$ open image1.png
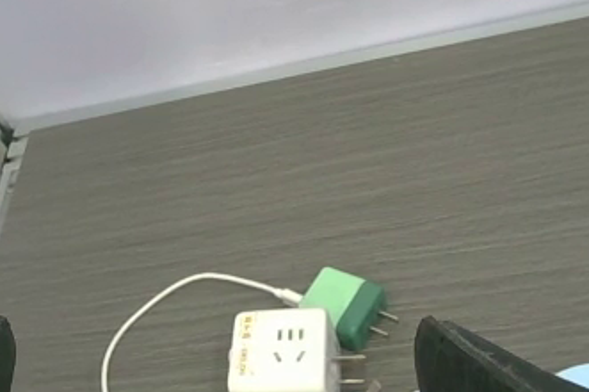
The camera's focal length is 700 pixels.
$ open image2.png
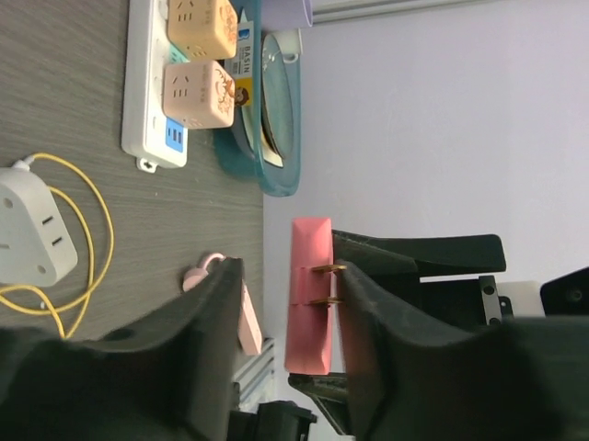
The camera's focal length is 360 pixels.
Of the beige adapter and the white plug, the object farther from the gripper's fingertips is the beige adapter.
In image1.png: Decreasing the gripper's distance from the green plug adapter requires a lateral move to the right.
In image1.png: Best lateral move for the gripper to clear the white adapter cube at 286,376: left.
